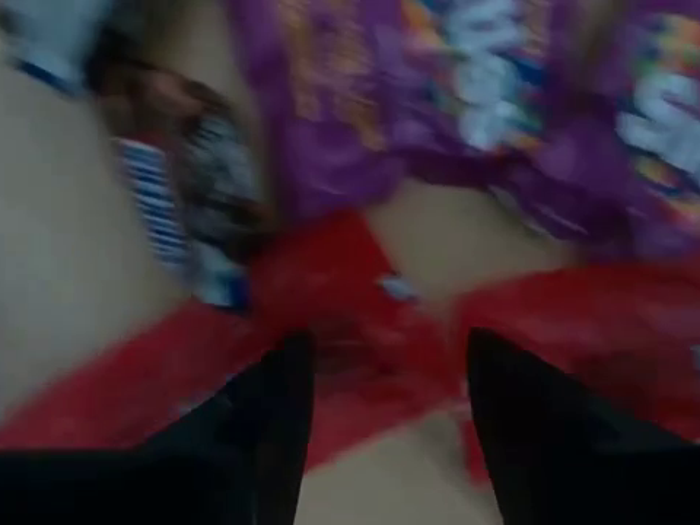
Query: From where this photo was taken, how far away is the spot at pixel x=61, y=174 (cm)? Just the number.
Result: 11.1
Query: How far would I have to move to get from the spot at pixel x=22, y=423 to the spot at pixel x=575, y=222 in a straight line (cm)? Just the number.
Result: 14.8
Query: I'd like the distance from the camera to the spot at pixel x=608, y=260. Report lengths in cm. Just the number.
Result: 11.2
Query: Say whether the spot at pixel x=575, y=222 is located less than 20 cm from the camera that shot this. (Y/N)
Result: Y
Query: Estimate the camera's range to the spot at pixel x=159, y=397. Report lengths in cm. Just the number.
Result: 11.6
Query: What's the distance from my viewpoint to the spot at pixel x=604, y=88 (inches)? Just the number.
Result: 3.8
